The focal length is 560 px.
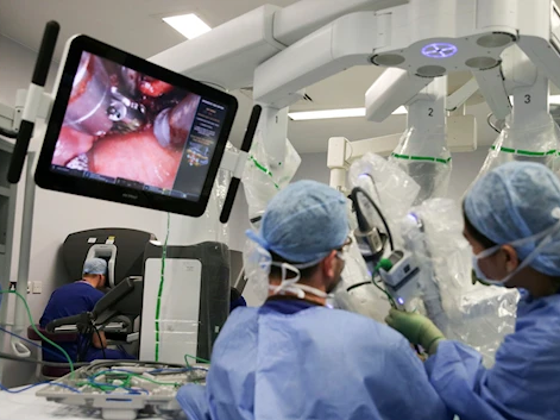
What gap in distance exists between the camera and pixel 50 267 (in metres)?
4.76

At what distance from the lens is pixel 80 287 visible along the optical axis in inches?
148

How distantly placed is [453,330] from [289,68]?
90 cm

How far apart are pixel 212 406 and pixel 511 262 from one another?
0.77m

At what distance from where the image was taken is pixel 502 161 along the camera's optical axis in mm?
1652

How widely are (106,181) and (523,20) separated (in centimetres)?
109

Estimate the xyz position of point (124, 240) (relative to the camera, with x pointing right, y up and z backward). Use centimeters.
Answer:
(-130, -26, -471)

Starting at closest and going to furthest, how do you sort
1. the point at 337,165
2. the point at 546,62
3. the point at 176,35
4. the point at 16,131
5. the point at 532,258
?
the point at 532,258 < the point at 546,62 < the point at 16,131 < the point at 337,165 < the point at 176,35

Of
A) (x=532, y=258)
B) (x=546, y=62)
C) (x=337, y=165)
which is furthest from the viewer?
(x=337, y=165)

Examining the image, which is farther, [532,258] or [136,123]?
[136,123]

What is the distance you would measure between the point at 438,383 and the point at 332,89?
3.96 meters

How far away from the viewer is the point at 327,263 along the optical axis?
1376 millimetres

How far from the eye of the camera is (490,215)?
4.02 feet

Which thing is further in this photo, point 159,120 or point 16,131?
point 16,131

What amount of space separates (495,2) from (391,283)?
28.1 inches

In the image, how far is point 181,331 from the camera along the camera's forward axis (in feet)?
6.17

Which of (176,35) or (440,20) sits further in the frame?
(176,35)

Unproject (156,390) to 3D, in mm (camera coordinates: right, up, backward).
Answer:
(-322, -471, -1464)

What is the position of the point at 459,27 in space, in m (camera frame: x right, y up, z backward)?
(0.43, 0.43, -1.31)

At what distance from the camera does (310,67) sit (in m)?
1.59

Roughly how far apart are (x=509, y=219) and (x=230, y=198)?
84 centimetres

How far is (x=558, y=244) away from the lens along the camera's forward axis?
45.6 inches

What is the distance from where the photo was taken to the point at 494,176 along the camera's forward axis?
4.09 ft
